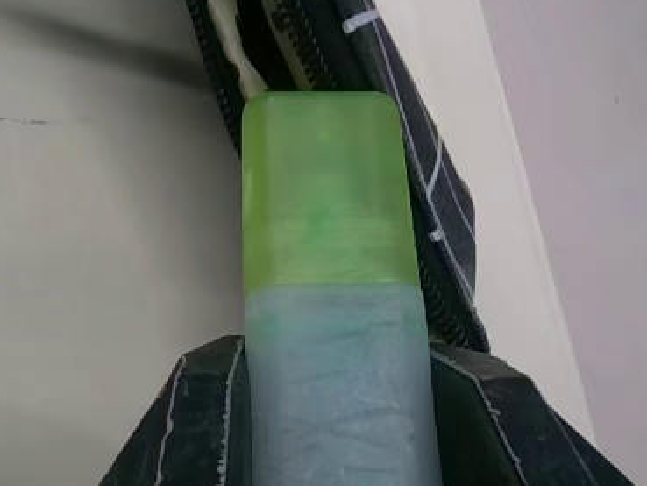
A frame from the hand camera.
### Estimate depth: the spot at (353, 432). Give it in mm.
79 mm

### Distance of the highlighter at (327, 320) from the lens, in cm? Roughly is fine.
9 cm

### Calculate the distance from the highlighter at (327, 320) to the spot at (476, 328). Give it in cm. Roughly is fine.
4 cm

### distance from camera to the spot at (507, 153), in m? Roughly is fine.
0.30 m

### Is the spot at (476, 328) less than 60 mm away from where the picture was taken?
no

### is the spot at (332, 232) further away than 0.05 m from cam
yes

